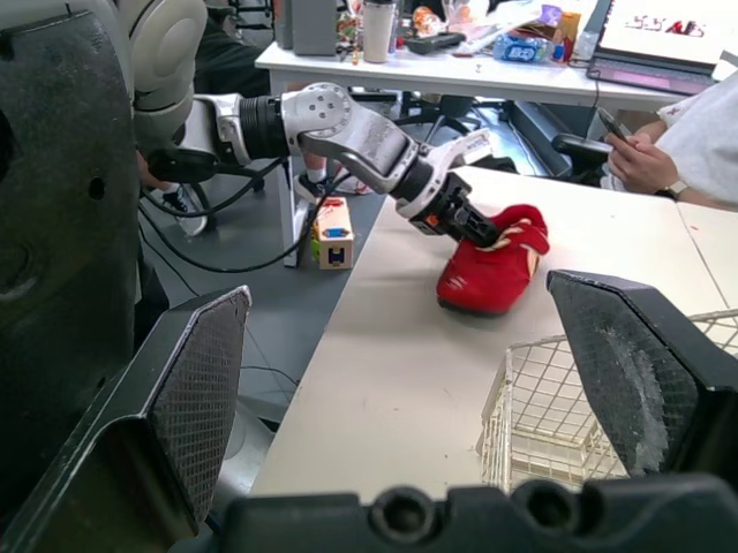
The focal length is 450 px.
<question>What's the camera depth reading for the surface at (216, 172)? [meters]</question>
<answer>It's roughly 0.404 m from the lens.</answer>
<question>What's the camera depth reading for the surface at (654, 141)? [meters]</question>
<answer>It's roughly 0.976 m from the lens.</answer>
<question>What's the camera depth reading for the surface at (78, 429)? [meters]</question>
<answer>It's roughly 0.060 m from the lens.</answer>
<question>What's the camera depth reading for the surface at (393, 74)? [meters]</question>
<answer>It's roughly 1.097 m from the lens.</answer>
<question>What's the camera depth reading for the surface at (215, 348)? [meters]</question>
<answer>It's roughly 0.081 m from the lens.</answer>
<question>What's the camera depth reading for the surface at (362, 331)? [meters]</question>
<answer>It's roughly 0.404 m from the lens.</answer>
